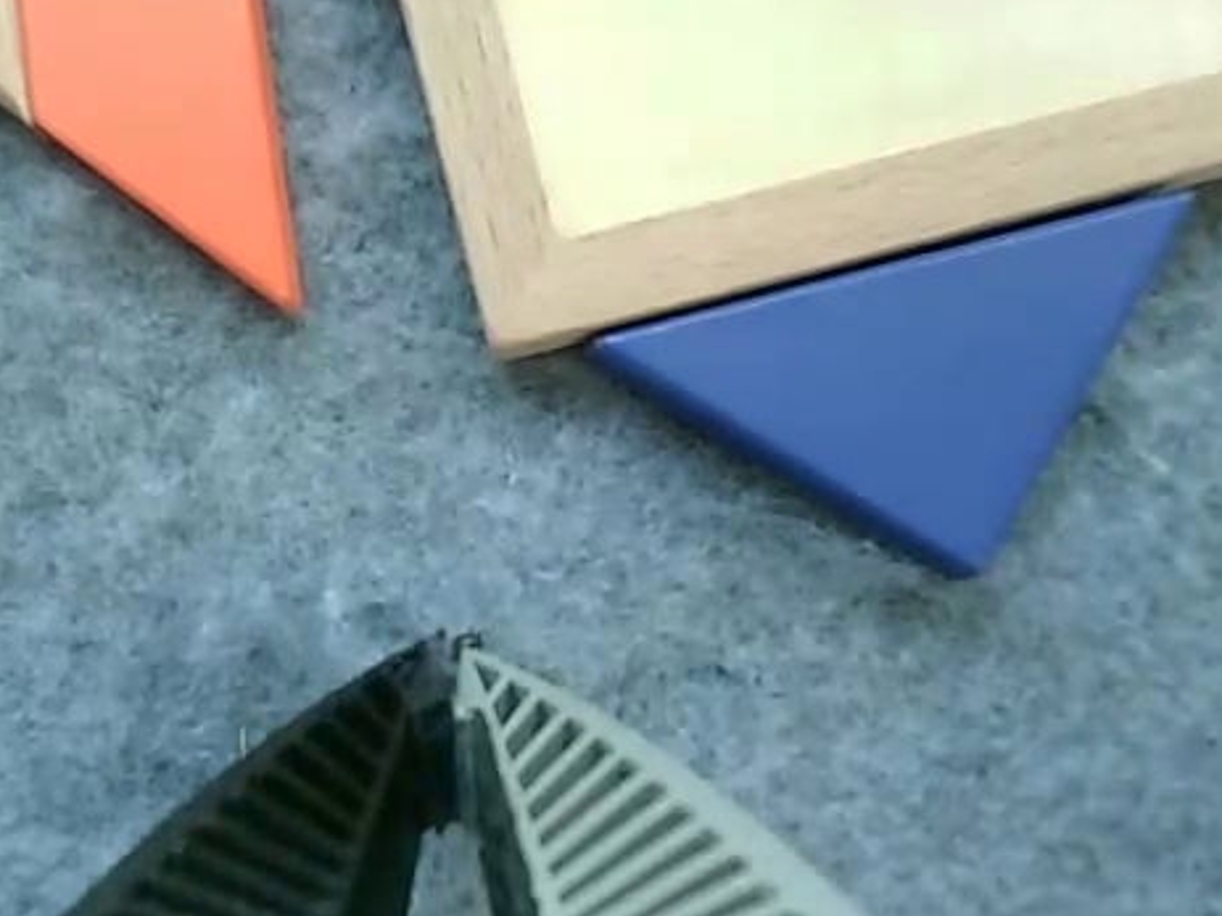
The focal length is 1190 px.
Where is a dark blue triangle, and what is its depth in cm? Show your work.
Location: (903, 378)
Endpoints: (887, 263), (965, 576)
Size in the image = sqrt((965 - 887)**2 + (576 - 263)**2) = 323 px
Physical size ~ 3.3 cm
Depth = focal length * physical size / size in the image = 1190 * 3.3 / 323 = 12.2 cm
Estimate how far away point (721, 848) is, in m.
0.09
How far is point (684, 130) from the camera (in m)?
0.13
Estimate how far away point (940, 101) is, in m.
0.13
